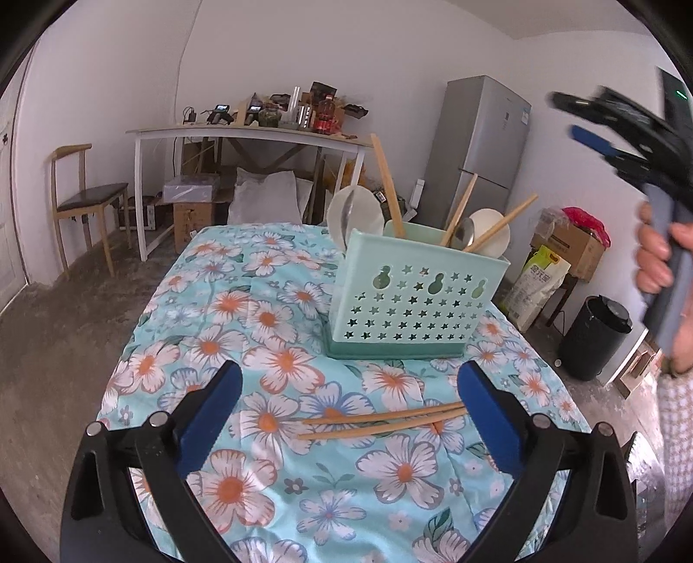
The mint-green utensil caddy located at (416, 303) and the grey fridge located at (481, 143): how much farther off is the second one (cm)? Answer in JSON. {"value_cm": 142}
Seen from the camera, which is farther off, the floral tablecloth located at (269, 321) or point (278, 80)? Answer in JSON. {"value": "point (278, 80)"}
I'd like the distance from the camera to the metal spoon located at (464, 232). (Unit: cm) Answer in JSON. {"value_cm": 27}
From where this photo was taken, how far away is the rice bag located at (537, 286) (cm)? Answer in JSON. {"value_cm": 130}
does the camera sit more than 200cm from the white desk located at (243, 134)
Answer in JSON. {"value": false}
